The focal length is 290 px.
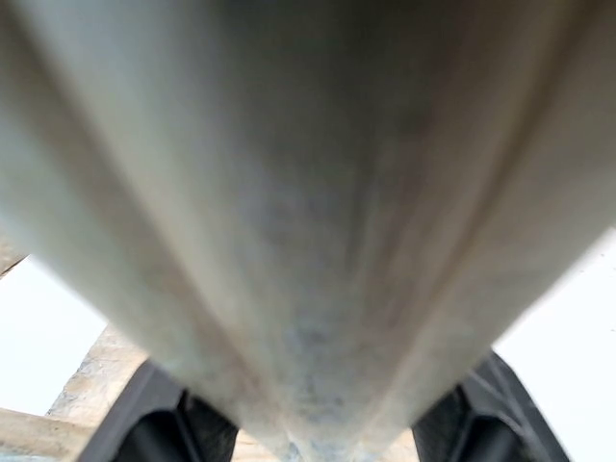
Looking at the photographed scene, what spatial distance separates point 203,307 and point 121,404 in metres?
0.021

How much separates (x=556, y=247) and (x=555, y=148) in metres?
0.018

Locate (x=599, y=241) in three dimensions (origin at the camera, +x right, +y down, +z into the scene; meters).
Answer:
(0.052, -0.002, 0.053)

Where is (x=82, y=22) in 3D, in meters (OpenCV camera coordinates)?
(-0.032, -0.032, 0.040)

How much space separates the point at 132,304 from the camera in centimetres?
6.0

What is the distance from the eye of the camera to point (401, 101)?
1.63 inches

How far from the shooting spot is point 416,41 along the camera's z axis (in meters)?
0.038

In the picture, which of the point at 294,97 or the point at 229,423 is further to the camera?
the point at 229,423

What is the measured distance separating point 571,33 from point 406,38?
2.3cm

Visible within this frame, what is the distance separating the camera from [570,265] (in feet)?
0.182

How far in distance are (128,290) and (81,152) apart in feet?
0.087

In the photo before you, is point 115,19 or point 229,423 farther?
point 229,423

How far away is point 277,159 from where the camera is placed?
4.6cm

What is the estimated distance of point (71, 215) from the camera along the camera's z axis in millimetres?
54

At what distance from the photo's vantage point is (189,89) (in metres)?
0.044

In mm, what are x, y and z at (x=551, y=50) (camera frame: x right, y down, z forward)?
(32, -28, 40)

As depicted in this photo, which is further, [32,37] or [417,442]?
[417,442]

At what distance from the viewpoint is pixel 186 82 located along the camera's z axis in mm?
44

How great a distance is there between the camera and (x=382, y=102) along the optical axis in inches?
1.63
